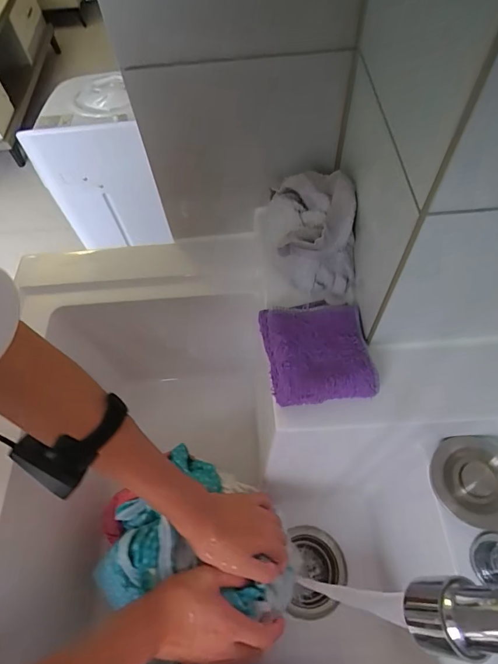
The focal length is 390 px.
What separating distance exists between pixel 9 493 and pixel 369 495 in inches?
18.63

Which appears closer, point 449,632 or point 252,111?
point 449,632

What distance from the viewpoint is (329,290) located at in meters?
0.436

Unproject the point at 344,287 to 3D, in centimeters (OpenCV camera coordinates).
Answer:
(10.6, -4.9, 43.2)

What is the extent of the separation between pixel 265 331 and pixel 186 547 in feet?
0.852

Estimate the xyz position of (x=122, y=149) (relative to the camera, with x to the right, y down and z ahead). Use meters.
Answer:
(-0.239, -0.344, 0.738)

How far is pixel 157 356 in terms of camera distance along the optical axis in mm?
622

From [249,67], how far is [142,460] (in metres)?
0.385

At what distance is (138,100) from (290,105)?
0.167 metres

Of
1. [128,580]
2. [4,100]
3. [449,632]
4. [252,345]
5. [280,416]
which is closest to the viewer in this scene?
[449,632]

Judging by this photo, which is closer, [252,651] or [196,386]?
[252,651]

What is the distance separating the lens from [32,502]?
49.5 cm

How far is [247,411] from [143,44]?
2.209 ft

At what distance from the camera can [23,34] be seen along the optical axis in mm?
2032

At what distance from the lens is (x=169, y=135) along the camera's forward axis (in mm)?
487

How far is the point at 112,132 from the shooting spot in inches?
27.93

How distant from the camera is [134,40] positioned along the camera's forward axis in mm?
679

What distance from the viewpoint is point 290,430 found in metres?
0.374

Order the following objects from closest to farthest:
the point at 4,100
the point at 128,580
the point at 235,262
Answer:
1. the point at 128,580
2. the point at 235,262
3. the point at 4,100

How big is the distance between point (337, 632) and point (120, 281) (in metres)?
0.528

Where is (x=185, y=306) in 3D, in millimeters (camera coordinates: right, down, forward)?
(-87, -35, 535)

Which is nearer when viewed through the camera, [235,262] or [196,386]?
[235,262]

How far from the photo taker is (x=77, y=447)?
0.341m
